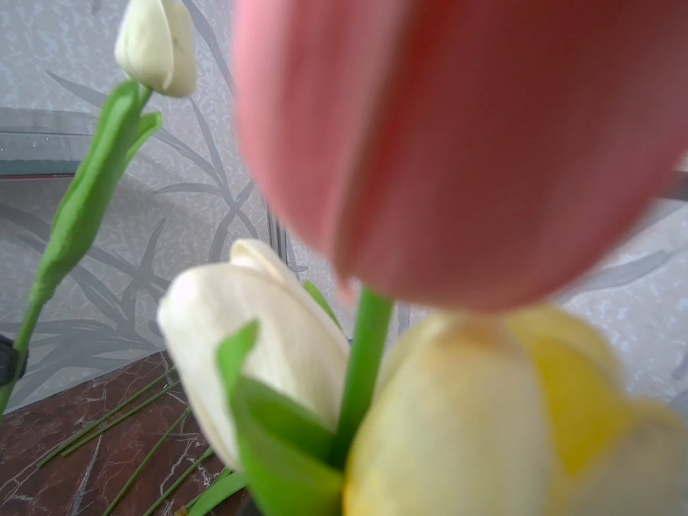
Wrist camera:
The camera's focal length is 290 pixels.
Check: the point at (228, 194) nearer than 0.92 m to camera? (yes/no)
yes
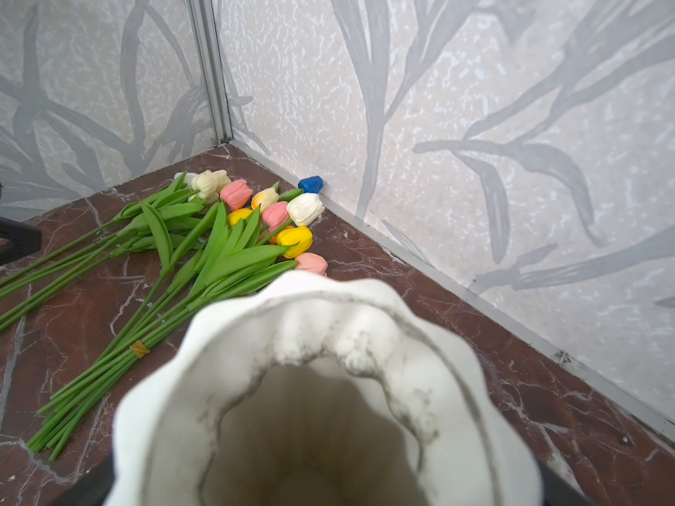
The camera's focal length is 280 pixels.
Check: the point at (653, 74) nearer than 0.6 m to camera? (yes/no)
yes
